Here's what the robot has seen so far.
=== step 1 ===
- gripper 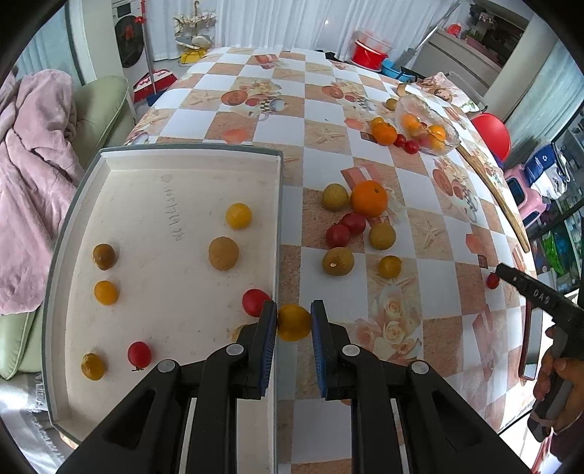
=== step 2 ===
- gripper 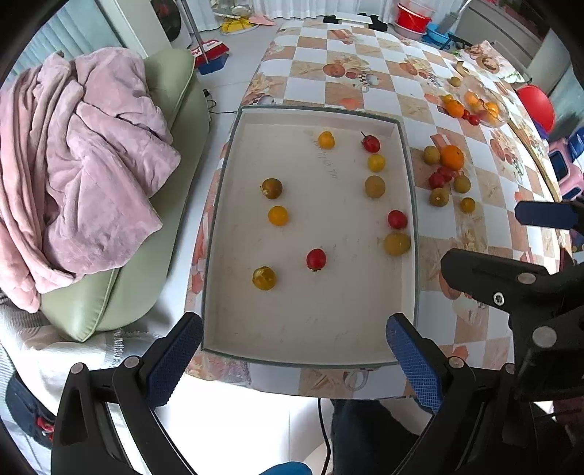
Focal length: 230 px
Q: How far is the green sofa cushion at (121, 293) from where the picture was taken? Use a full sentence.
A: The camera depth at the green sofa cushion at (121, 293) is 47.4 cm.
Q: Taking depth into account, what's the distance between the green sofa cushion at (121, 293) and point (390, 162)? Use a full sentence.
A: The 3D distance between the green sofa cushion at (121, 293) and point (390, 162) comes to 67.7 cm.
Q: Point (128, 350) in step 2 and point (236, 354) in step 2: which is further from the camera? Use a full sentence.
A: In terms of distance to the camera, between point (128, 350) in step 2 and point (236, 354) in step 2 the larger belongs to point (128, 350) in step 2.
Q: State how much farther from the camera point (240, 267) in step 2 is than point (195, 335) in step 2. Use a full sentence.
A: The extra depth of point (240, 267) in step 2 over point (195, 335) in step 2 is 14.0 cm.
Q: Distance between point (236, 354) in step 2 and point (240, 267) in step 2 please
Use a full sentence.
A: Point (236, 354) in step 2 and point (240, 267) in step 2 are 9.1 cm apart.
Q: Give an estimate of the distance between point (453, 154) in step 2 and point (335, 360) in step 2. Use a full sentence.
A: Point (453, 154) in step 2 and point (335, 360) in step 2 are 30.1 cm apart.
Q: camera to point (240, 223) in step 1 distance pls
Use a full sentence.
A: The camera is separated from point (240, 223) in step 1 by 18.4 cm.
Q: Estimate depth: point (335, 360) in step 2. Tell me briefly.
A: The depth of point (335, 360) in step 2 is 20.3 cm.
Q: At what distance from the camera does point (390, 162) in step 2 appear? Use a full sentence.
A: From the lens, point (390, 162) in step 2 is about 25.9 cm away.
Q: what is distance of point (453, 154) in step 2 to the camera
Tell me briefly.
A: The depth of point (453, 154) in step 2 is 23.4 cm.
